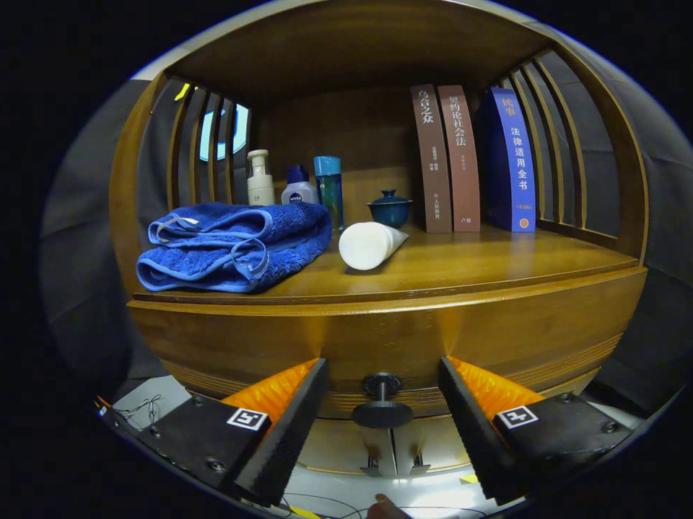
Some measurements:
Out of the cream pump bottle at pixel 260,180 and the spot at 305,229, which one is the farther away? the cream pump bottle at pixel 260,180
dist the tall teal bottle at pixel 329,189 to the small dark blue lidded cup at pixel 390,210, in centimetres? 9.6 cm
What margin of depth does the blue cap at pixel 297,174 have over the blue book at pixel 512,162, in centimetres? 12.7 cm
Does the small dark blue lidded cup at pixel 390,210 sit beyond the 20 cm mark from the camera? yes
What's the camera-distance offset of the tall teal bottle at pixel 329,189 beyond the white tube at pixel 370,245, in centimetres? 16.5 cm
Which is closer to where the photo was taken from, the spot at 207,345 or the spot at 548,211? the spot at 207,345
